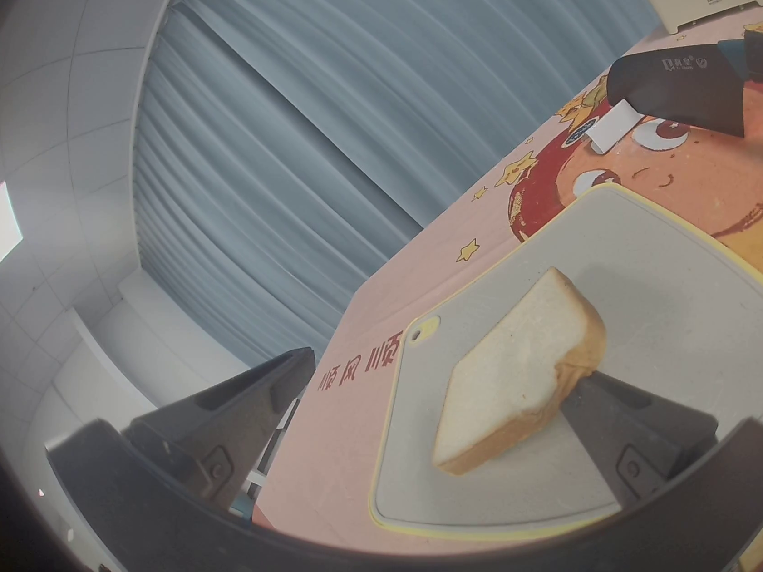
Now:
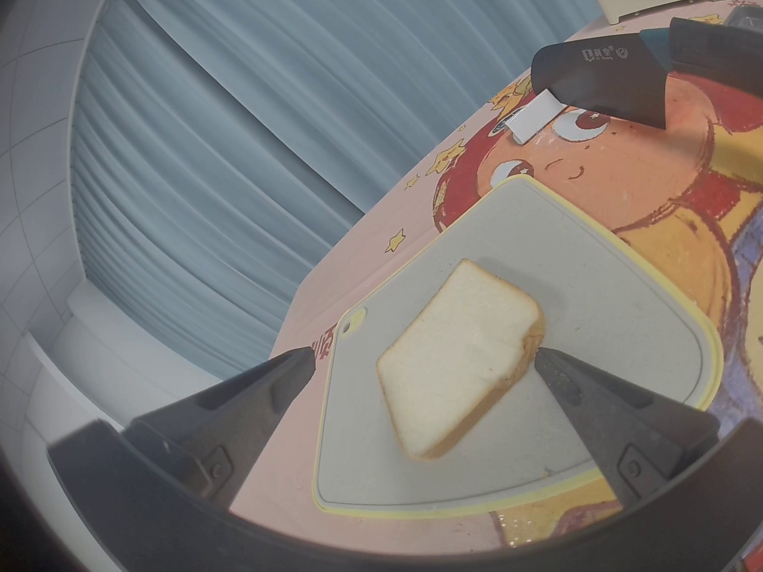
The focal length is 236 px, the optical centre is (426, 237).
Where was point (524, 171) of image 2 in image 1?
[609, 180]
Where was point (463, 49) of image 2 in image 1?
[520, 65]
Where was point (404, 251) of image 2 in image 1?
[480, 261]
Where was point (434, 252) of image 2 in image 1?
[517, 260]
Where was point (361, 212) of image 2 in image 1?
[419, 225]
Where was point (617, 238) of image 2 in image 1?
[718, 242]
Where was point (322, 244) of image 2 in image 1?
[377, 255]
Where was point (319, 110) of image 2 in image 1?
[381, 125]
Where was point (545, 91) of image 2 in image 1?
[622, 101]
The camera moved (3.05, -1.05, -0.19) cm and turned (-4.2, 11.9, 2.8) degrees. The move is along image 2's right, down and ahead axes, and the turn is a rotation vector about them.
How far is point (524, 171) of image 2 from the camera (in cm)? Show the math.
Match in image 1: (609, 180)
Lens distortion: too large to triangulate
Depth by eye ≈ 19.2 cm
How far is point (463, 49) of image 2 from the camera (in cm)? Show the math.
Match in image 1: (520, 65)
Lens distortion: too large to triangulate
Depth by eye ≈ 71.9 cm
